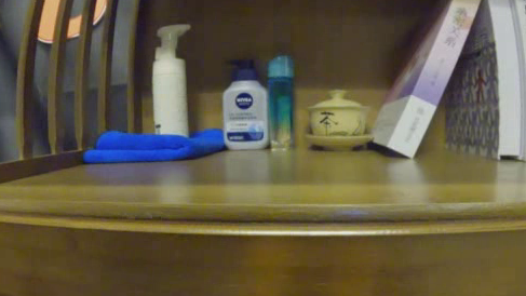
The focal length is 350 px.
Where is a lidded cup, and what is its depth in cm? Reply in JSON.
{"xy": [339, 117], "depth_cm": 40.0}
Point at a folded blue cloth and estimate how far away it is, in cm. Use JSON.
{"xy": [151, 146], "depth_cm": 35.8}
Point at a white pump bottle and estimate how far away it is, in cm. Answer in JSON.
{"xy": [170, 83], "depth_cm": 40.0}
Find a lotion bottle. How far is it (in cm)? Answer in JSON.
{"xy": [245, 108], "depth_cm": 44.5}
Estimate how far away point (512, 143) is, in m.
0.315
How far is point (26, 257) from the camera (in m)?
0.148
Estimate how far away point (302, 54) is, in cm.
45.8
